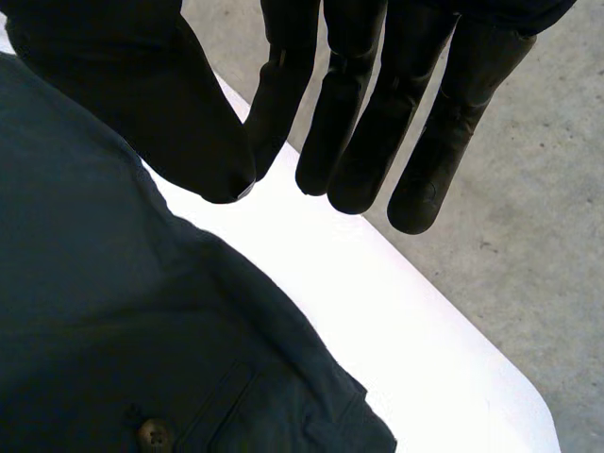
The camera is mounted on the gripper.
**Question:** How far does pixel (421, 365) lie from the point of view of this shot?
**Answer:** 41 cm from the camera.

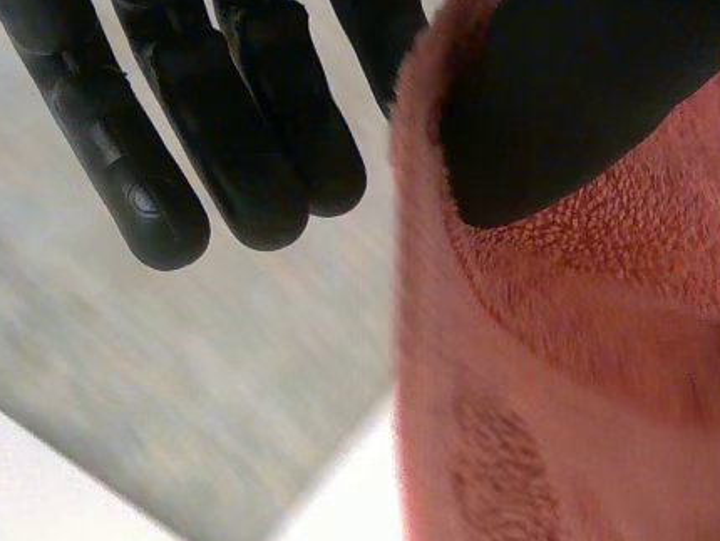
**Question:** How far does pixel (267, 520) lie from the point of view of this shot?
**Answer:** 64 cm from the camera.

